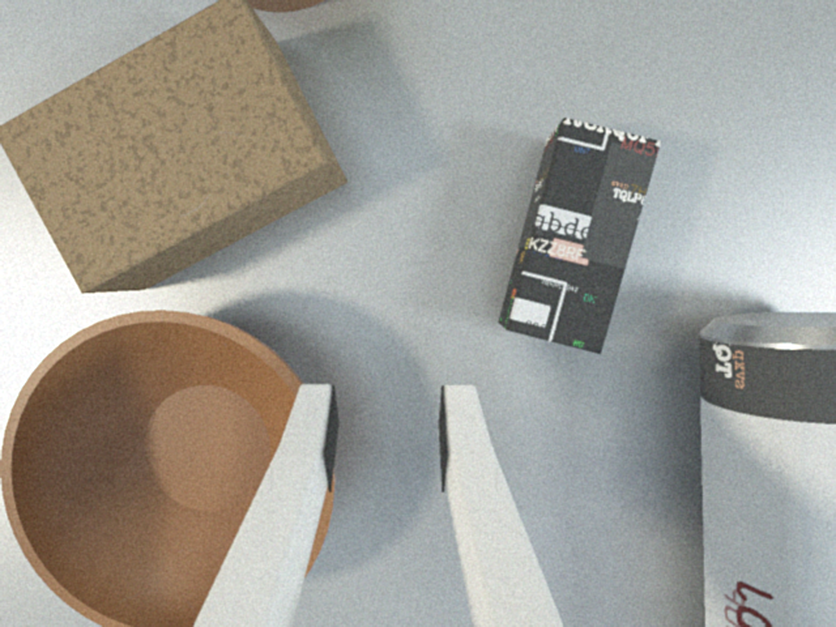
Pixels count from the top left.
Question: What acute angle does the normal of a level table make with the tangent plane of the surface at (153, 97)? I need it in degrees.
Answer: ~90 deg

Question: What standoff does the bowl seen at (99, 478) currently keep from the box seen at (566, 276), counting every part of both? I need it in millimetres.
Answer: ~60 millimeters

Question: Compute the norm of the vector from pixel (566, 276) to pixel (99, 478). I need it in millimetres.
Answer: ~168 millimeters

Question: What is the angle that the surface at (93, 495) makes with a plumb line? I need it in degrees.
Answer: ~47 deg

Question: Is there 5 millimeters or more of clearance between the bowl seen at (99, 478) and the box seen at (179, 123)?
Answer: Yep

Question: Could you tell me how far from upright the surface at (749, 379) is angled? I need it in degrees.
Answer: ~31 deg

